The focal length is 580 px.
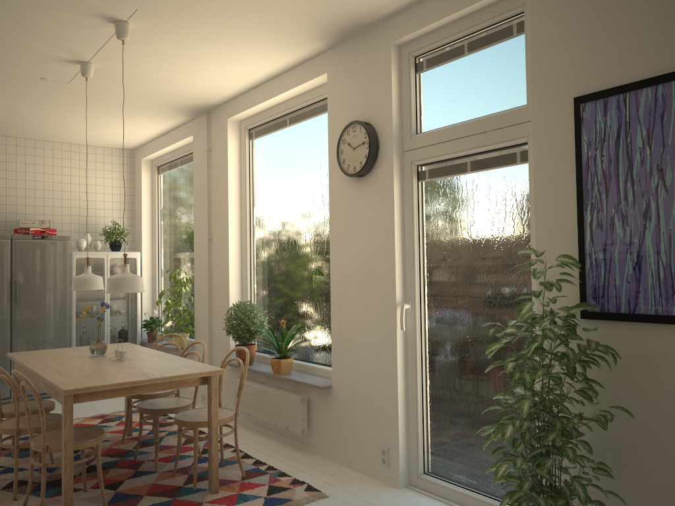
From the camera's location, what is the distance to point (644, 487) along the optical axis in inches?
94.7

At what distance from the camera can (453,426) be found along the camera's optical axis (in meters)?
3.37

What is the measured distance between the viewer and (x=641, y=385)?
2420 millimetres

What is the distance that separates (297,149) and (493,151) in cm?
203

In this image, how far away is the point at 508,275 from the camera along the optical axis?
10.1 ft

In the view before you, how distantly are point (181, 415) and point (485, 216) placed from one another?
2.28 m

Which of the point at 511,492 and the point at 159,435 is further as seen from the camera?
the point at 159,435

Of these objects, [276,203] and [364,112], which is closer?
[364,112]

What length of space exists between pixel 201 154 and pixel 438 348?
3.46m

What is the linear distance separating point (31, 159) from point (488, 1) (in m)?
5.65

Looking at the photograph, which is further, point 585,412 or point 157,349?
point 157,349

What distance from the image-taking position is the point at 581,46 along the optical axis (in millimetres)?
2639

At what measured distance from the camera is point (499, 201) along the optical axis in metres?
3.13

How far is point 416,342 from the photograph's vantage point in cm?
357

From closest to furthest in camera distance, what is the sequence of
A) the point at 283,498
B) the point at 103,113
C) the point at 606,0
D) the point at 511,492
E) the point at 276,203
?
the point at 511,492
the point at 606,0
the point at 283,498
the point at 276,203
the point at 103,113

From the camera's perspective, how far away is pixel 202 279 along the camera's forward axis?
5.83 metres

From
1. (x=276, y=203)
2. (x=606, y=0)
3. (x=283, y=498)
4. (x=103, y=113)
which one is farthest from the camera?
(x=103, y=113)

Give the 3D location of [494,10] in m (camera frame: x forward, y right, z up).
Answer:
(3.12, 0.84, 1.28)

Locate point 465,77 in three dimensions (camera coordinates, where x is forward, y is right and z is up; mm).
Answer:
(3321, 728, 974)

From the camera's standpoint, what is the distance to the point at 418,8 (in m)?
3.46

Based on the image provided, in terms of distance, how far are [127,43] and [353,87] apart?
61.5 inches

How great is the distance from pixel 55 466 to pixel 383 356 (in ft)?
6.40

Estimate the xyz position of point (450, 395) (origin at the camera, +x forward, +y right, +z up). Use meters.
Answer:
(3.39, 0.66, -0.85)
